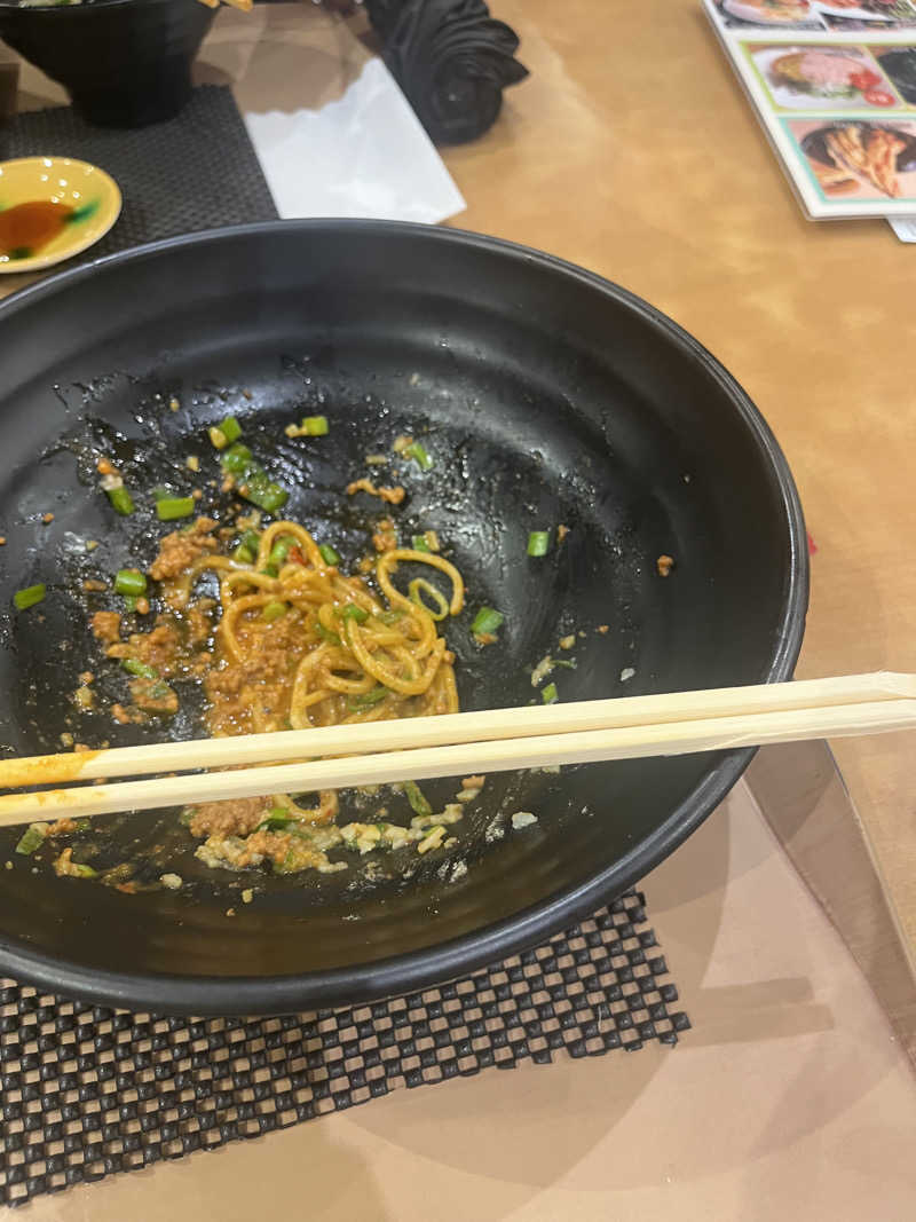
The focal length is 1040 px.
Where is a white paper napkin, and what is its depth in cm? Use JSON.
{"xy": [354, 157], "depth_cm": 38.3}
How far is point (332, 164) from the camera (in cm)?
38.2
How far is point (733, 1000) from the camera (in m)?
0.26
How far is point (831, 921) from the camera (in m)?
0.27
